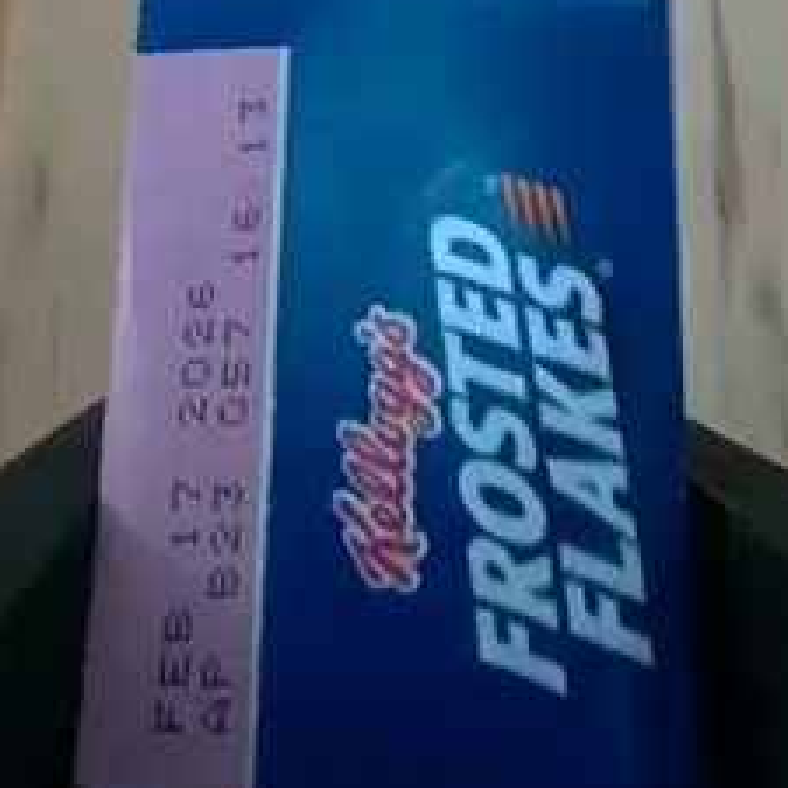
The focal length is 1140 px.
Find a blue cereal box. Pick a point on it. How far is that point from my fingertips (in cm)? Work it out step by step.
Where the fingertips would meet: pixel (389, 447), depth ≈ 11.0 cm
Blue cereal box: pixel (390, 663), depth ≈ 7.6 cm
Ahead = object depth − fingertip depth = 7.6 − 11.0 = -3.4 cm
Right of the fingertips ≈ -0.3 cm
Down from the fingertips ≈ 0.9 cm
Straight-line distance = √(ahead² + right² + down²) = √((-3.4)² + (-0.3)² + 0.9²) = 3.5 cm
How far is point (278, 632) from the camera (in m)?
0.078
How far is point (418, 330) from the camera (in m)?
0.082
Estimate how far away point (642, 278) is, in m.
0.082
